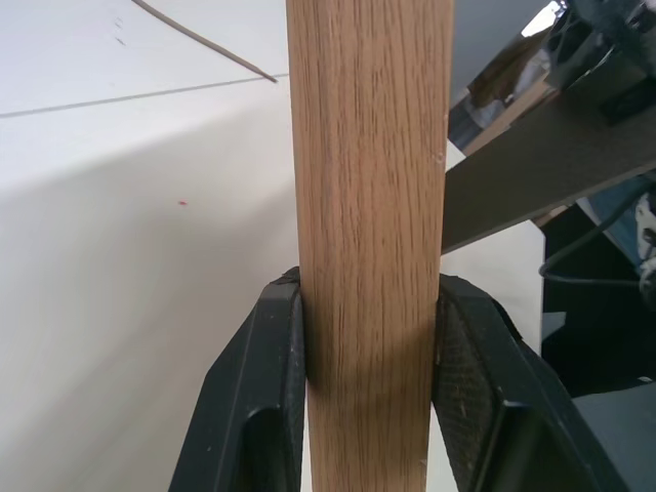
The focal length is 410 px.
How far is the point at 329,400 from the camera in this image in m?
0.085

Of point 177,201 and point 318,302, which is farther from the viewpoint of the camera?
point 177,201

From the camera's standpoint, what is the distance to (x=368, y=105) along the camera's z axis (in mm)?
77

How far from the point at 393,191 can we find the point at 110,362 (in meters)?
0.145

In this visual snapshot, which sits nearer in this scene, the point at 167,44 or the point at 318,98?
the point at 318,98

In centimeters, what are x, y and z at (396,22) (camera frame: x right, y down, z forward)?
(1.3, -4.2, 7.5)

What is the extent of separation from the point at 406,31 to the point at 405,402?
0.243ft

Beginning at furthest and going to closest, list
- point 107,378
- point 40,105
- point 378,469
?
point 40,105 > point 107,378 > point 378,469

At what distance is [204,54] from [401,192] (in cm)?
34.9

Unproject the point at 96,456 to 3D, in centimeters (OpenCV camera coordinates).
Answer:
(-8.4, 7.7, 14.6)

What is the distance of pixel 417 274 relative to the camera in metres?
0.080

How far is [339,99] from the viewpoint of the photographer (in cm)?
7.7

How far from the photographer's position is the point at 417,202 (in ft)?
0.261

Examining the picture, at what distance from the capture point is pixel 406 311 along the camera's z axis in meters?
0.081

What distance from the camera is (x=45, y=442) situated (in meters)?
0.141

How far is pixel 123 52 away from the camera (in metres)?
0.297

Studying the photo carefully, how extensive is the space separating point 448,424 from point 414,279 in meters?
0.029

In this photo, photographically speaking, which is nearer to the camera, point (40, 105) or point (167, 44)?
point (40, 105)

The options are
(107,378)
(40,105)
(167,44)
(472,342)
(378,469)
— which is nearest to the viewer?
(472,342)

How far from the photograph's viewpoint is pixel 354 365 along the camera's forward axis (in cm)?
8.1

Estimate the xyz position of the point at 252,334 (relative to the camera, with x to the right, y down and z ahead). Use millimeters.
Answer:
(-13, 15, 70)

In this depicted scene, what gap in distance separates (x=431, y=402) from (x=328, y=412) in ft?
0.072
